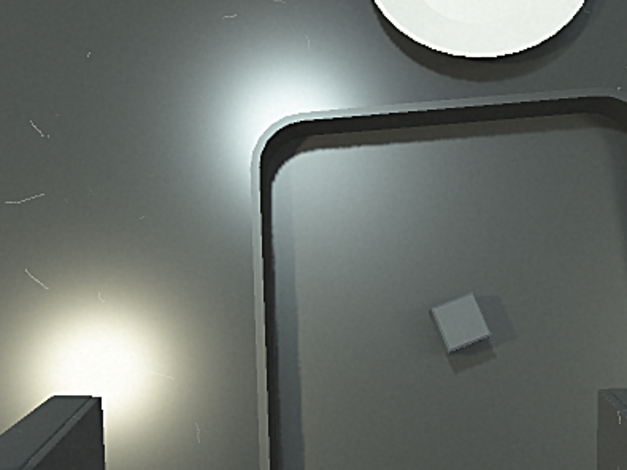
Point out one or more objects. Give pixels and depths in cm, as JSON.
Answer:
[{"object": "tray", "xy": [438, 232], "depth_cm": 45.6}, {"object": "cube", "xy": [459, 323], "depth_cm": 41.6}]

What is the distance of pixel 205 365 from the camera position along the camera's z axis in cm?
45.7

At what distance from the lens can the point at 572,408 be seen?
42.6 centimetres

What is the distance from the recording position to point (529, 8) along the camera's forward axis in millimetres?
477

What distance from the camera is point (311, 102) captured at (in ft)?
1.596

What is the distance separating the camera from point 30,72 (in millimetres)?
513

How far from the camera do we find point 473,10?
484 millimetres

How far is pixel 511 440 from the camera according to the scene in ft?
1.397

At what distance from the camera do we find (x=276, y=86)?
49.2cm
